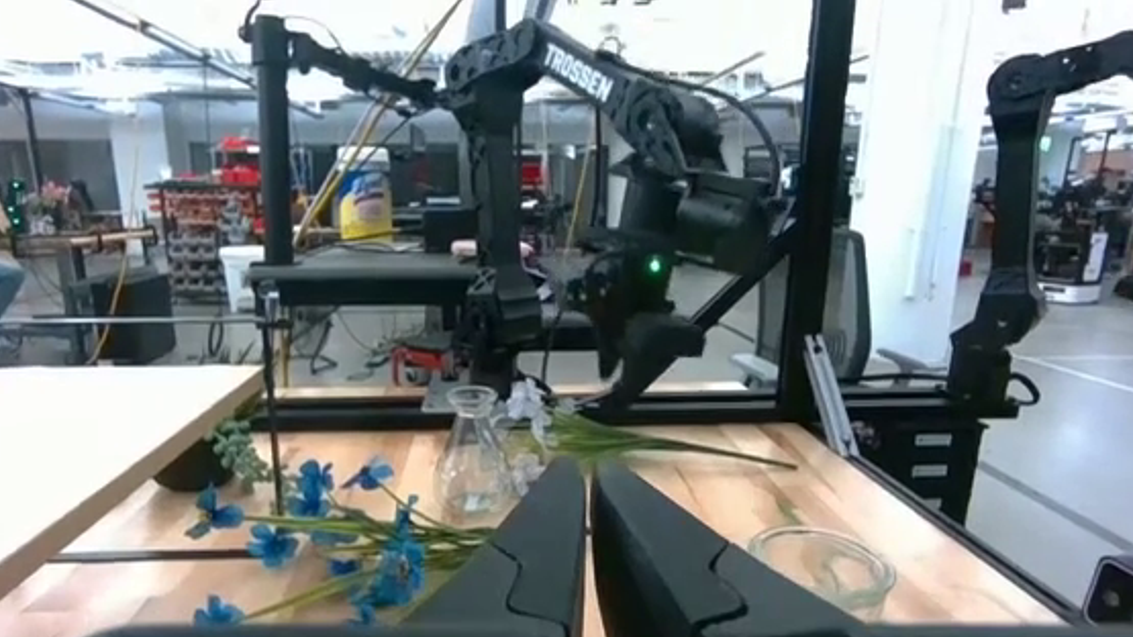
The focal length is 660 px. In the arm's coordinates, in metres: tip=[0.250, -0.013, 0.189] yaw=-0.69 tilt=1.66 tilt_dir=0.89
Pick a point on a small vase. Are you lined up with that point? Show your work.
Small vase: at (472, 458)
Where the gripper would land if lowered vertically: below the picture
Gap right in the picture ≈ -0.059 m
Gap up in the picture ≈ 0.412 m
Picture right, in the arm's axes = (cos(yaw), sin(yaw)) = (cos(-0.69), sin(-0.69)) = (0.771, -0.637)
Picture up, in the arm's axes = (-sin(yaw), cos(yaw)) = (0.637, 0.771)
Move = gap right * picture right + gap up * picture up = -0.059 * (0.771, -0.637) + 0.412 * (0.637, 0.771) = (0.217, 0.355) m
New position = tip + move = (0.250, -0.013) + (0.217, 0.355) = (0.467, 0.342) m
Length of the move = sqrt(0.217^2 + 0.355^2) = 0.416 m
Lined up (within 0.02 m)? 0.416 >= 0.02, so no
